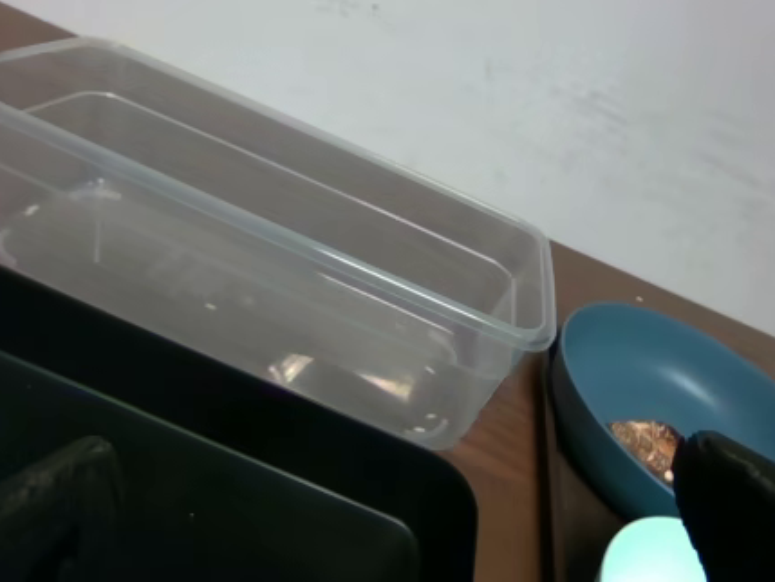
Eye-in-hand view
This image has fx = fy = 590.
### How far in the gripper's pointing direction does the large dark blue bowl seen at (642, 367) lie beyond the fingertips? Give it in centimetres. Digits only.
28.8

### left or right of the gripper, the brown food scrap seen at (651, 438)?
right

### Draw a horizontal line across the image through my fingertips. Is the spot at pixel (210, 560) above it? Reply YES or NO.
NO

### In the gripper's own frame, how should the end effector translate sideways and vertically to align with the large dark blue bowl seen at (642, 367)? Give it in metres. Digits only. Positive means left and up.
-0.182, -0.195

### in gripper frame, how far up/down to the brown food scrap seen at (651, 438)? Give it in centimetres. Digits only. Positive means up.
-18.2

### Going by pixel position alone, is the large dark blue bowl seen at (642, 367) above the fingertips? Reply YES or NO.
YES

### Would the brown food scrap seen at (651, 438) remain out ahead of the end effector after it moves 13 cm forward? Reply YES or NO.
YES

